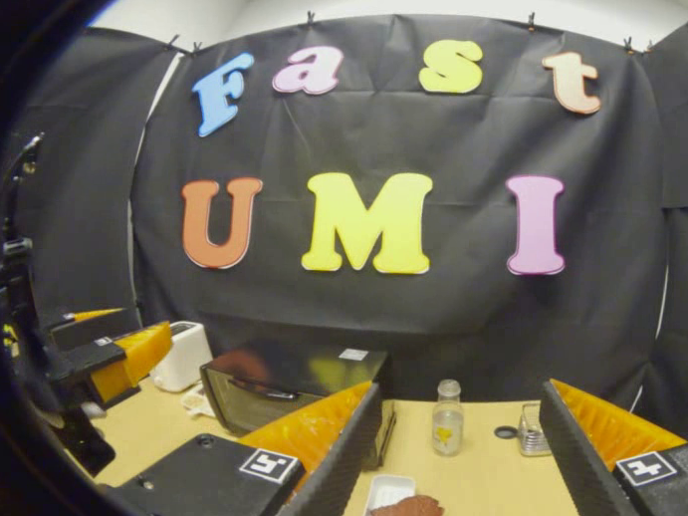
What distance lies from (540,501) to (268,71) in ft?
4.763

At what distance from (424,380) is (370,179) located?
25.47 inches

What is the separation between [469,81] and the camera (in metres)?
0.798

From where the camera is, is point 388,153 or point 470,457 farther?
point 388,153

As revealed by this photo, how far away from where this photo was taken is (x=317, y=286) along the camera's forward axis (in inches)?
35.58

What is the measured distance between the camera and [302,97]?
922 mm

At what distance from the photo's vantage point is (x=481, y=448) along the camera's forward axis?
1.577ft

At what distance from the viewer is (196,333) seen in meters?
0.882

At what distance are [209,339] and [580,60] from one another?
1.671 meters

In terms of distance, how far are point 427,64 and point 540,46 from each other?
424mm

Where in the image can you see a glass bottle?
(446, 418)

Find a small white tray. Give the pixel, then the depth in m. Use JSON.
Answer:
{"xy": [385, 494], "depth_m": 0.383}

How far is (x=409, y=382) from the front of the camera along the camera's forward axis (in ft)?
2.709

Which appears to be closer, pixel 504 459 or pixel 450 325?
pixel 504 459

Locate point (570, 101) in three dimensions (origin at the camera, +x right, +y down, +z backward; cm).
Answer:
(64.1, -58.0, -69.9)

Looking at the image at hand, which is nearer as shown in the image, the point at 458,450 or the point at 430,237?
the point at 458,450

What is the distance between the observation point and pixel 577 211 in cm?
68.2

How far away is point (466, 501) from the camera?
0.345 m

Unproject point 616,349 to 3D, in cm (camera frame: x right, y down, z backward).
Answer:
(75.6, 31.0, -63.7)
